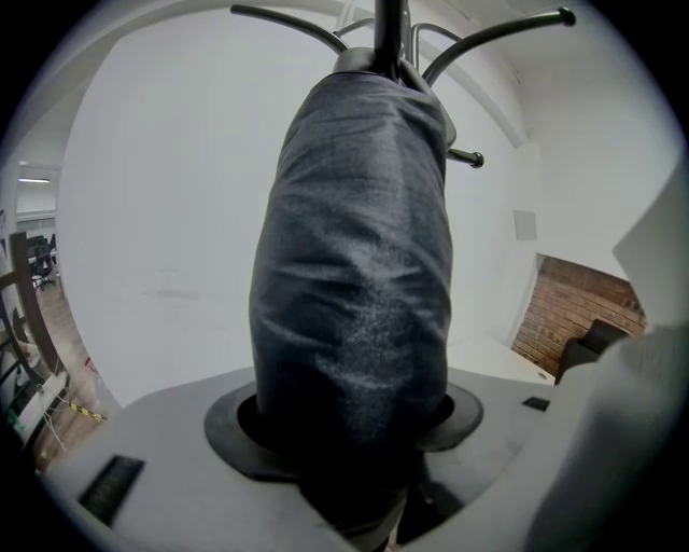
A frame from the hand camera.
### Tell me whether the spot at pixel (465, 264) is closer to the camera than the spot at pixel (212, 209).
No

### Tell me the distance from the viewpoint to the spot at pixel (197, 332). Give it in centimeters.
36.7 cm

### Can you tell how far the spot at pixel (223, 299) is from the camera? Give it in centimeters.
37.8 cm

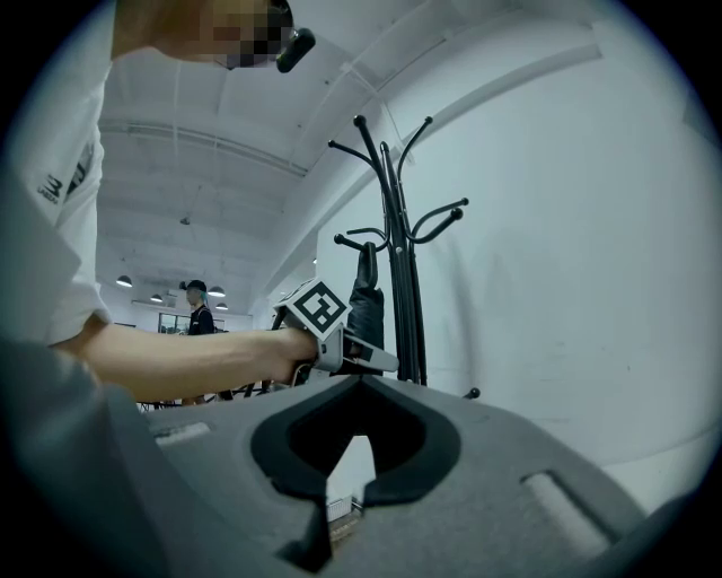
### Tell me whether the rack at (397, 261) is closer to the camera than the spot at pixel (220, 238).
Yes

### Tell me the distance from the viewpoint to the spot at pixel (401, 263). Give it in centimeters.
32.7 cm

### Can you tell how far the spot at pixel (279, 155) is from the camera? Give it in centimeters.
195.8 cm

